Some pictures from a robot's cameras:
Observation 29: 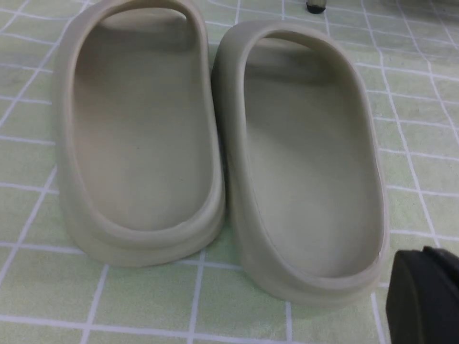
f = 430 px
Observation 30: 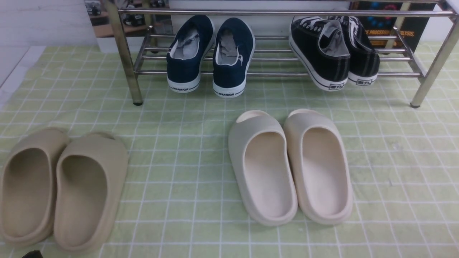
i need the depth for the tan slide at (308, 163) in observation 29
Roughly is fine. Around 11 in.
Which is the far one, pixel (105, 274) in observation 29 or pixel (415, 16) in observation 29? Pixel (415, 16) in observation 29, by depth.
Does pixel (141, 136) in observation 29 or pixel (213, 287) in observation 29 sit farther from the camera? I'd go with pixel (141, 136) in observation 29.
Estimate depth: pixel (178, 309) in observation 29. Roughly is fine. Roughly 9 in.
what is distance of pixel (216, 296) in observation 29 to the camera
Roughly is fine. Somewhere near 9 in.
